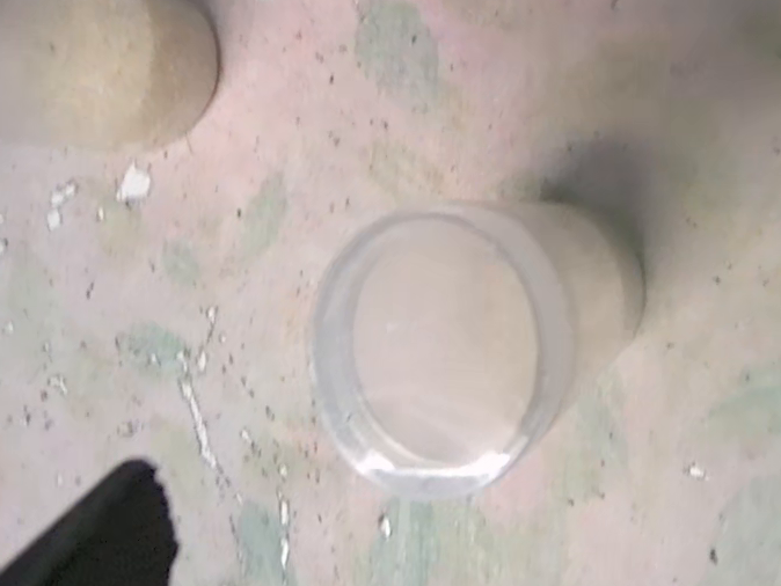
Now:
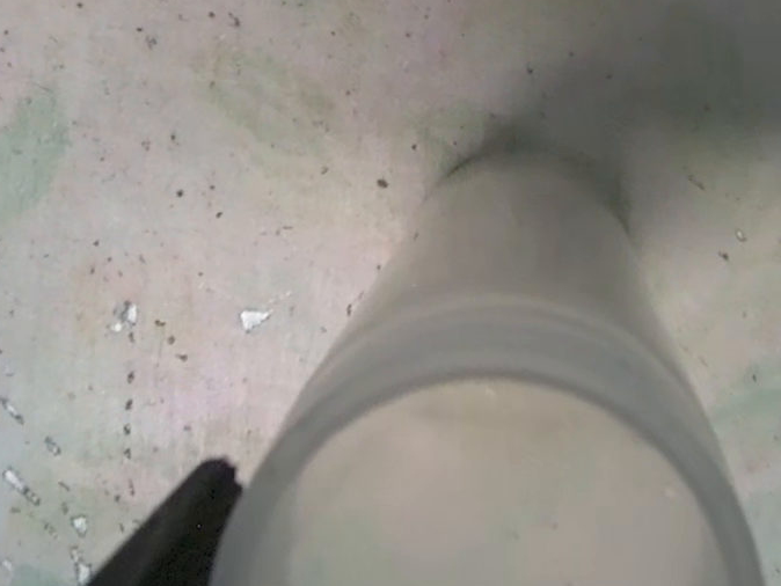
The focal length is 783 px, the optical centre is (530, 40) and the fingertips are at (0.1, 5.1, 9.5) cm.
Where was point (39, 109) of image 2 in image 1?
[273, 187]
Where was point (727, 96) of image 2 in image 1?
[710, 159]
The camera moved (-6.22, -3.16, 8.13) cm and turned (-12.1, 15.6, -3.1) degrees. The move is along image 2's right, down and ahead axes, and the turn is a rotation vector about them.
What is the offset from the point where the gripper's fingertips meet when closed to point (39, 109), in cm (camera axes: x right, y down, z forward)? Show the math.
In image 1: (273, 187)
Lens distortion: small, but non-square pixels can throw off triangulation
Depth by eye ≈ 19.2 cm
Right of the camera = (x - centre x) * depth / focal length = (39 - 530) * 19.2 / 783 = -12.0 cm
Down from the camera = (y - centre y) * depth / focal length = (109 - 40) * 19.2 / 783 = 1.7 cm
Offset = (right, down, depth) - fingertips = (-12.0, 1.7, 19.2) - (0.1, 5.1, 9.5) = (-12.1, -3.4, 9.7) cm
Between the fingers? no
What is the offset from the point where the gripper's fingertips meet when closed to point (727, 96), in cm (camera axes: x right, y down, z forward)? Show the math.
In image 1: (710, 159)
Lens distortion: small
Corrected for the turn = (710, 159) rotated by (12.1, -15.6, 3.1) degrees = (490, -6)
Parallax in x = 490 - 727 = -237 px
Pixels from centre = 490 - 530 = -40 px
Depth = (focal length * move right - pixels from centre * move ahead) / parallax = (783 * (-6.22) - (-40) * 8.13) / (-237) = (-4870.26 - (-325.2)) / (-237) = -4545.06 / (-237) = 19.2 cm
Right of the camera = (x - centre x) * depth / focal length = (727 - 530) * 19.2 / 783 = 4.8 cm
Down from the camera = (y - centre y) * depth / focal length = (96 - 40) * 19.2 / 783 = 1.4 cm
Offset = (right, down, depth) - fingertips = (4.8, 1.4, 19.2) - (0.1, 5.1, 9.5) = (4.7, -3.7, 9.7) cm
Between the fingers? no
